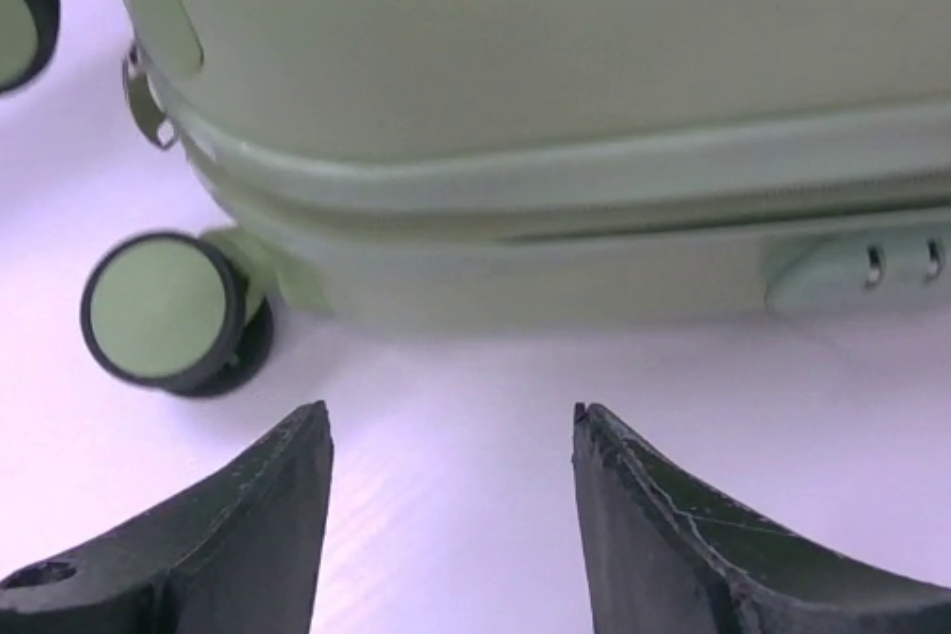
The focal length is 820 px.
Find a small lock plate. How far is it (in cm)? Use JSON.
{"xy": [908, 263], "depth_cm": 20.1}
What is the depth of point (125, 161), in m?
0.366
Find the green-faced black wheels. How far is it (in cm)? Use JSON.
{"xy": [163, 310], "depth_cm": 26.6}
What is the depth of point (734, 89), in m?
0.163
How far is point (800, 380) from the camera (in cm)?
30.0
